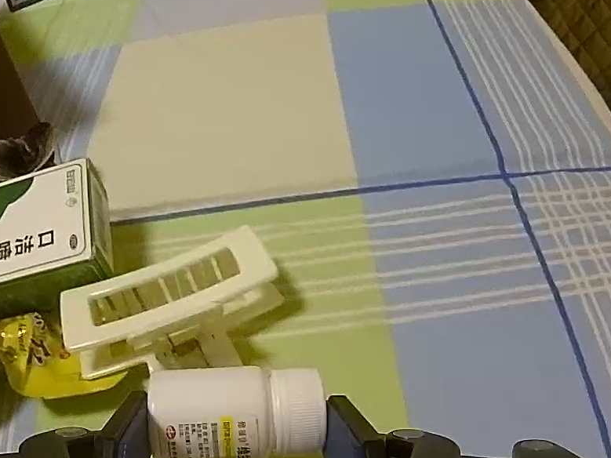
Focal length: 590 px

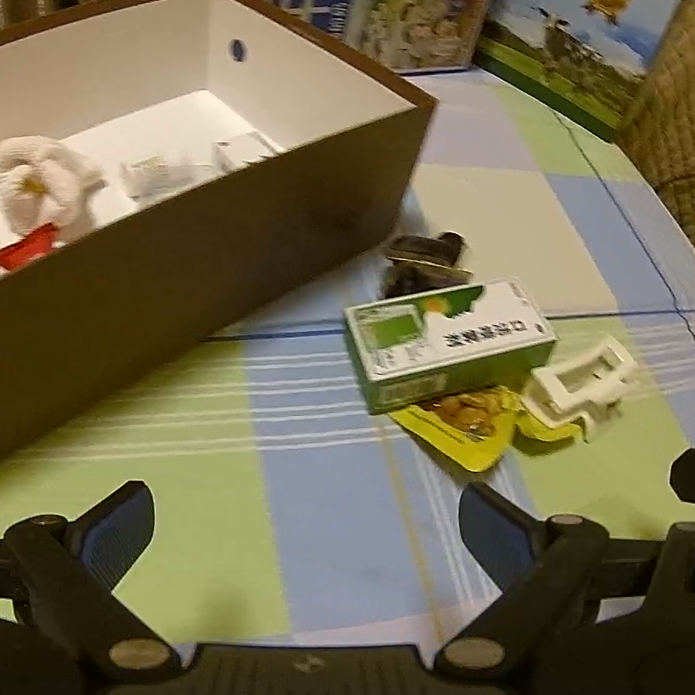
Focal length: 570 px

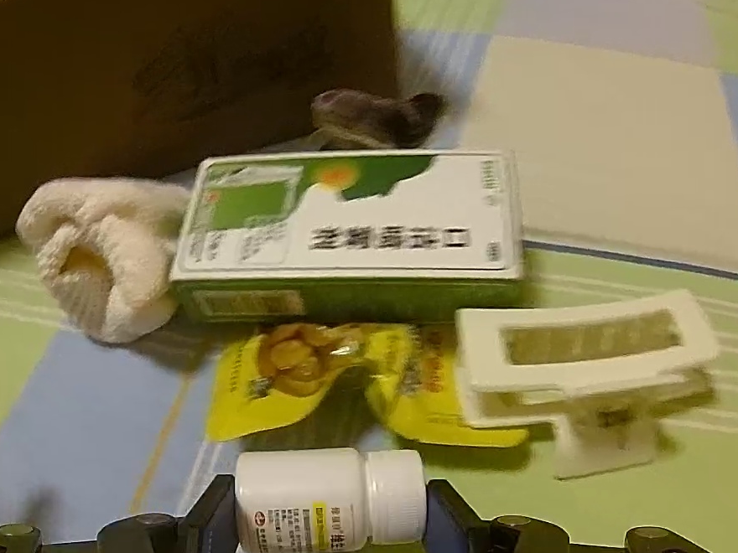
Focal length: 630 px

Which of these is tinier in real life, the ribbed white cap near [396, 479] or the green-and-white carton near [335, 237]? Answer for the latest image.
the ribbed white cap
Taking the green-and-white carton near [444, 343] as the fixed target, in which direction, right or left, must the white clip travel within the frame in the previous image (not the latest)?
left
